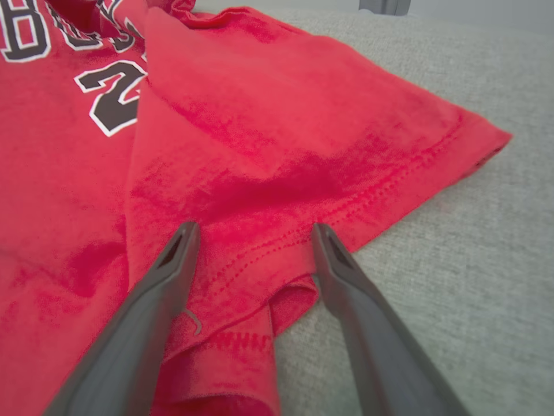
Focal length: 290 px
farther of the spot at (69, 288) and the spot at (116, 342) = spot at (69, 288)
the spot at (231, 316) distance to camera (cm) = 9
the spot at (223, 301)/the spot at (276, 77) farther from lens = spot at (276, 77)
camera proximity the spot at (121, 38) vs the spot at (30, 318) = spot at (30, 318)
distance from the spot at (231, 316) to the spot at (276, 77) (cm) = 10
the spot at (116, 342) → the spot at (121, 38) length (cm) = 20
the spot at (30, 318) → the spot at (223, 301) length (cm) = 7
